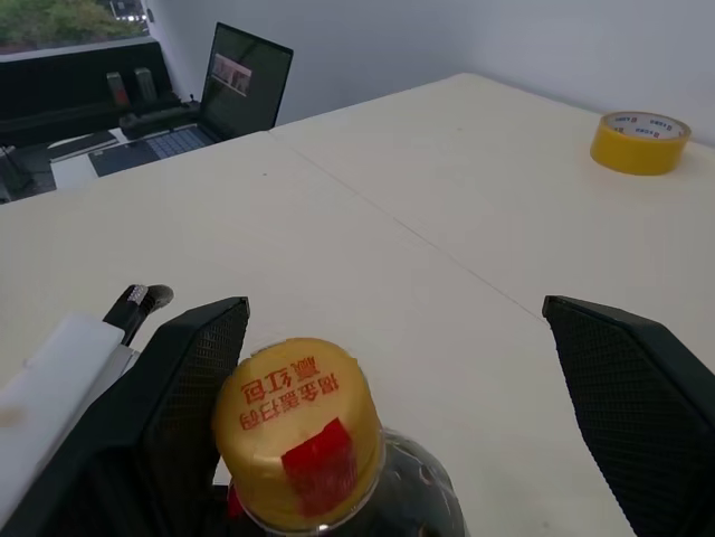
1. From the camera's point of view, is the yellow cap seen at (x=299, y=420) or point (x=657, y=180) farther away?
point (x=657, y=180)
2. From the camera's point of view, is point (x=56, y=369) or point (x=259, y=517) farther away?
point (x=56, y=369)
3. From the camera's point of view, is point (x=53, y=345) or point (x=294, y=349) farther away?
point (x=53, y=345)
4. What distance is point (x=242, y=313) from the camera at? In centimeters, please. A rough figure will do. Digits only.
9
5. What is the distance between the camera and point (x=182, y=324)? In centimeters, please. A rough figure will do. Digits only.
7
